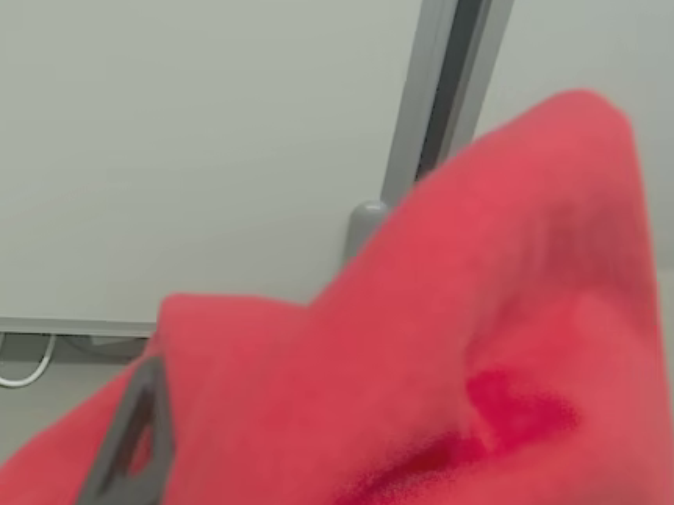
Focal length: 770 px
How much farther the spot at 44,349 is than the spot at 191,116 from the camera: 6 inches.
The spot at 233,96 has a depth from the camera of 28 inches.
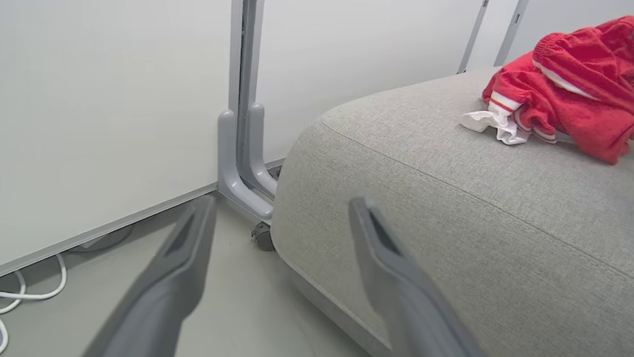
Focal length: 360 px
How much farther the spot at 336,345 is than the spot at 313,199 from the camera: 4 inches.
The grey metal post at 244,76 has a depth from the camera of 28 inches.
